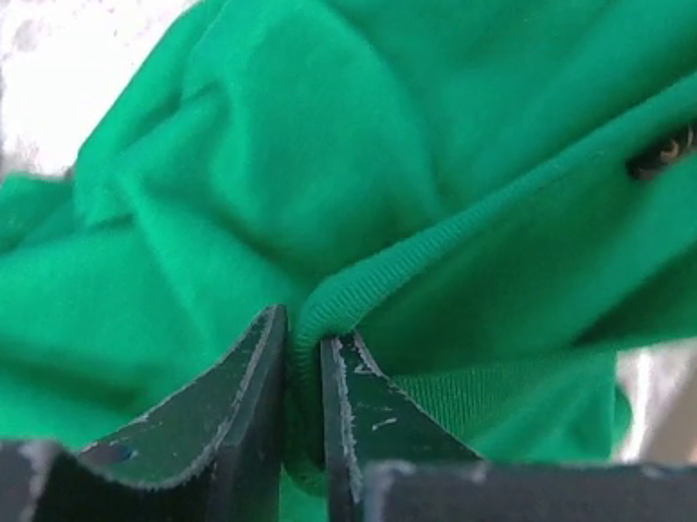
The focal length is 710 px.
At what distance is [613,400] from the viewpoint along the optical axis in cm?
21.2

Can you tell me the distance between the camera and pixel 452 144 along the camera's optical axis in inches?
6.90

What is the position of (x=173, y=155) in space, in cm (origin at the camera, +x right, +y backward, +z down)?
(-3.9, -15.8, -2.4)

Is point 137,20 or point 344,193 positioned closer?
point 344,193

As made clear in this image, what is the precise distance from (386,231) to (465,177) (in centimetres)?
2.4

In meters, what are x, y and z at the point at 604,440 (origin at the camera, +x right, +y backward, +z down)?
(0.074, -0.206, 0.052)

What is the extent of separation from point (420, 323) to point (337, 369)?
0.191 feet

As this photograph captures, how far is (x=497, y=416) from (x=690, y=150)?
0.251ft

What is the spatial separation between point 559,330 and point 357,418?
0.320 ft

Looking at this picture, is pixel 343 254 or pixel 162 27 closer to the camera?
pixel 343 254

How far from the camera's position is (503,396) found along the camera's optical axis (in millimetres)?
167

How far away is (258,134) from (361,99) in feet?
0.085

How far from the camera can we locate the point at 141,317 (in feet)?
0.545

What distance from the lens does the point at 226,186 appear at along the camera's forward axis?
0.162 meters

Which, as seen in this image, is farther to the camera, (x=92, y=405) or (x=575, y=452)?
(x=575, y=452)

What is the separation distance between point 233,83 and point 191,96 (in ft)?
0.039

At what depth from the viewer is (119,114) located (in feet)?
0.564

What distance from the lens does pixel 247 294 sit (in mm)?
161

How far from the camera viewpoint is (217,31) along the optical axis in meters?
0.163

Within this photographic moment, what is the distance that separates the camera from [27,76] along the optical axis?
0.213 m

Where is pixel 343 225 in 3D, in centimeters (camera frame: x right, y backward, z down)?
(-0.1, -16.9, -0.8)
